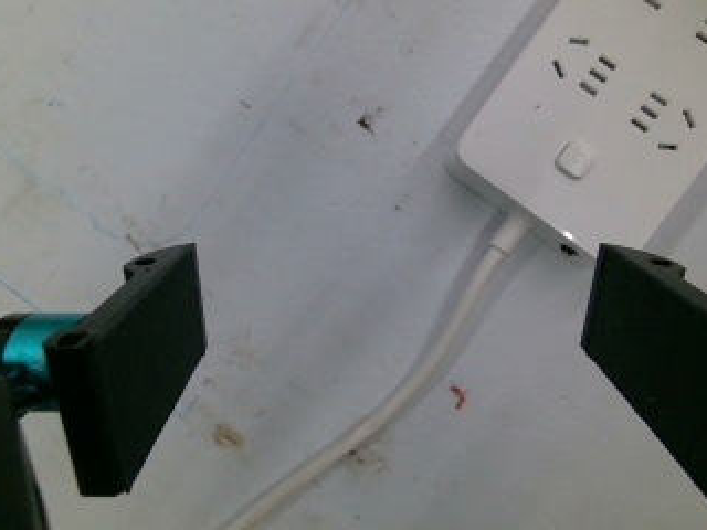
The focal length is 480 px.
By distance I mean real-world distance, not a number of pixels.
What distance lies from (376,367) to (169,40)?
0.611 feet

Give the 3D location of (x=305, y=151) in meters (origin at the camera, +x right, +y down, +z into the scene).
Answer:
(-0.023, -0.054, 0.228)

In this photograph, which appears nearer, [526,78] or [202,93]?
[526,78]

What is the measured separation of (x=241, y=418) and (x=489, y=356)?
122 millimetres

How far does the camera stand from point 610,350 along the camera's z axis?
0.333 ft

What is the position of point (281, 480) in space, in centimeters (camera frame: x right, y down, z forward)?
(-3.5, 10.4, 23.0)

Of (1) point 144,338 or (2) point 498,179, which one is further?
(2) point 498,179

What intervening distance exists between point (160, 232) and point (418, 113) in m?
0.136

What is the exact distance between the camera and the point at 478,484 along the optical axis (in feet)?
0.740

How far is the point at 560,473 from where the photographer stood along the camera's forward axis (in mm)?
224

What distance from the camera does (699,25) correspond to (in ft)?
0.625

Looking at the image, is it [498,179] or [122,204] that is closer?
[498,179]

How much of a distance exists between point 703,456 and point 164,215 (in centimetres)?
22.1

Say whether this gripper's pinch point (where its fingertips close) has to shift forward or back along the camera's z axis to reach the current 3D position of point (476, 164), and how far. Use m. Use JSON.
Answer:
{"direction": "forward", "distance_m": 0.082}

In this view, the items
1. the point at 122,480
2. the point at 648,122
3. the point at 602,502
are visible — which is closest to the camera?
the point at 122,480

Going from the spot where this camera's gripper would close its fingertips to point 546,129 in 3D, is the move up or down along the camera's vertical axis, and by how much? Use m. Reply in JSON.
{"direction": "up", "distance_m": 0.062}

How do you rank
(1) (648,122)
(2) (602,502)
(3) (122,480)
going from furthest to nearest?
1. (2) (602,502)
2. (1) (648,122)
3. (3) (122,480)

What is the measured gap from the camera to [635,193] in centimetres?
19.2

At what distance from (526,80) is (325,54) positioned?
3.66 inches

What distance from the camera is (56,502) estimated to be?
0.236 meters

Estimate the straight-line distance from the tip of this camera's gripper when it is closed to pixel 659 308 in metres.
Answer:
0.054

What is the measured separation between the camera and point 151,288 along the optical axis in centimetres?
8.5

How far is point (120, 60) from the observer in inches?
9.11

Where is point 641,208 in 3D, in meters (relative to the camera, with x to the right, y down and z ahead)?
(0.116, -0.023, 0.192)

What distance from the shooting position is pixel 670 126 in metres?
0.191

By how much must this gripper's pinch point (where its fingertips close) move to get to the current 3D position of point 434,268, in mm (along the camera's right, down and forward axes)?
(29, -6, 112)

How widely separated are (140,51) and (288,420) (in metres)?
0.192
